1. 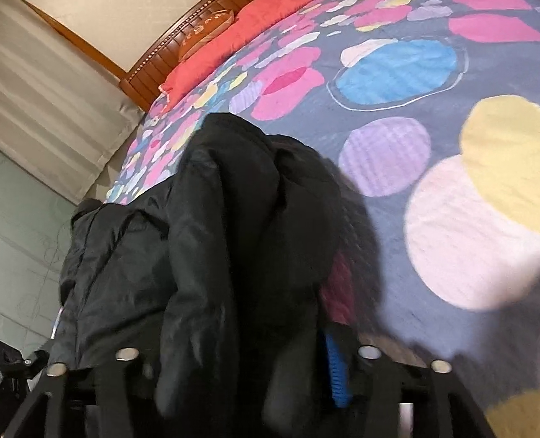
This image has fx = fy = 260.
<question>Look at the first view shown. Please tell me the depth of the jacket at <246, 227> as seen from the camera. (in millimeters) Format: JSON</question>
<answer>{"value_mm": 114}</answer>
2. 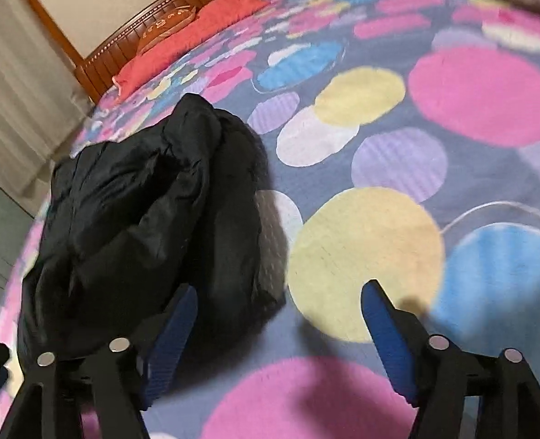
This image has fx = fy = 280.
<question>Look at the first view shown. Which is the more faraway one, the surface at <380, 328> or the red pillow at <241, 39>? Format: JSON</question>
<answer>{"value": "red pillow at <241, 39>"}</answer>
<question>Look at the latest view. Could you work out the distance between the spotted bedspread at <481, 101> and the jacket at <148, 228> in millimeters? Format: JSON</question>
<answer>{"value_mm": 283}</answer>
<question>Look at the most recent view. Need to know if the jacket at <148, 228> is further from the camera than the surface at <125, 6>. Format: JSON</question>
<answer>{"value": false}</answer>
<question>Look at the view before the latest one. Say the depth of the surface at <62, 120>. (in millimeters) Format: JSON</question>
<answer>{"value_mm": 1425}</answer>
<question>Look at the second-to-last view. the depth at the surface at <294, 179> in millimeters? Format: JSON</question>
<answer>{"value_mm": 149}</answer>
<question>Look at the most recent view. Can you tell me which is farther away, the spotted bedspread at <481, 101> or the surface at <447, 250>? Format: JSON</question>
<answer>{"value": "spotted bedspread at <481, 101>"}</answer>
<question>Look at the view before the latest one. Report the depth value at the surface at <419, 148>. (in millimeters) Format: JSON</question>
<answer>{"value_mm": 152}</answer>
